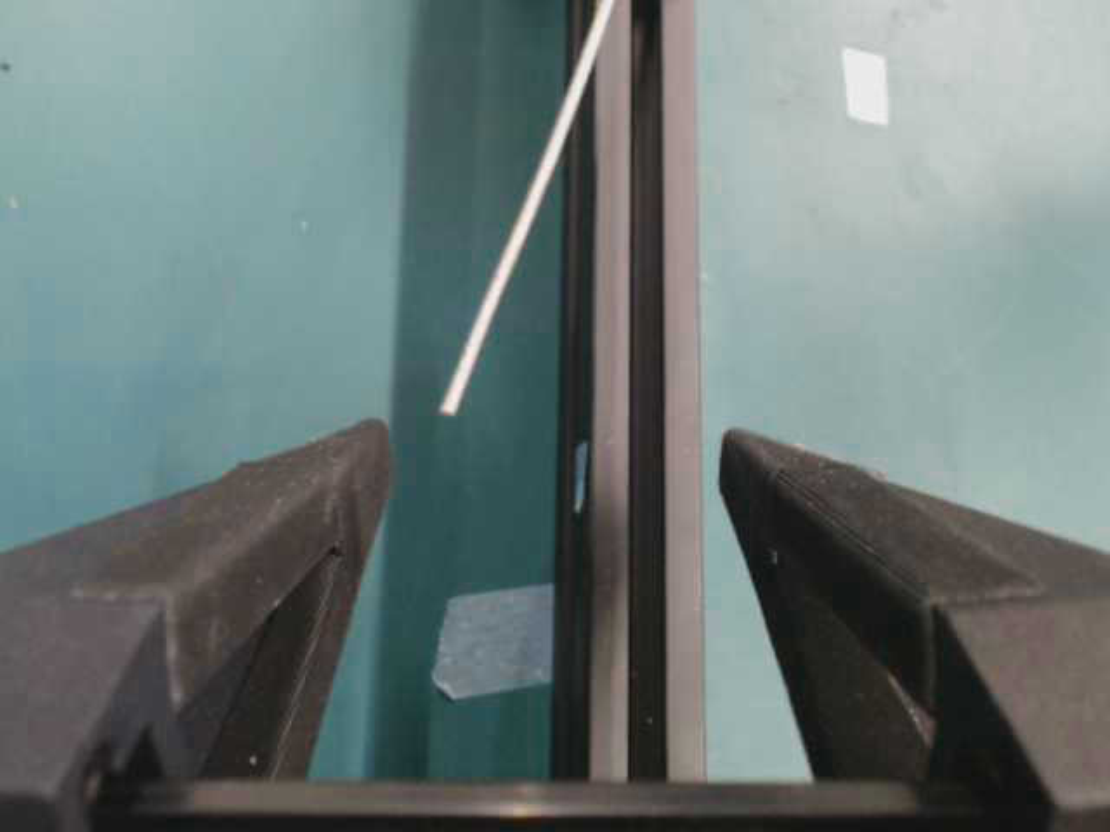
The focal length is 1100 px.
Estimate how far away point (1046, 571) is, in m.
0.100
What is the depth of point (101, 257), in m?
0.200
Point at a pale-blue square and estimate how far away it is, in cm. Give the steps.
Pixel: (495, 640)
Opposite edges: (486, 591), (499, 692)
Size in the image = √((499 − 486)² + (692 − 591)²) = 102 px
Physical size ≈ 1.8 cm
Depth = focal length × physical size / size in the image = 1100 × 1.8 / 102 = 19.4 cm
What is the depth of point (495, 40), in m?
0.234
